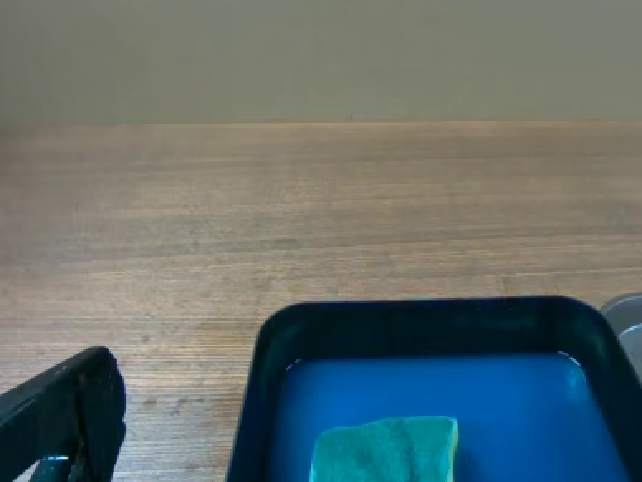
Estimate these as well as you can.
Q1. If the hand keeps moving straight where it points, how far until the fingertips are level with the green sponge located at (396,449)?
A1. Roughly 88 millimetres.

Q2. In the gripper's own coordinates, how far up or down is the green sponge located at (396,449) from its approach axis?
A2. 133 millimetres down.

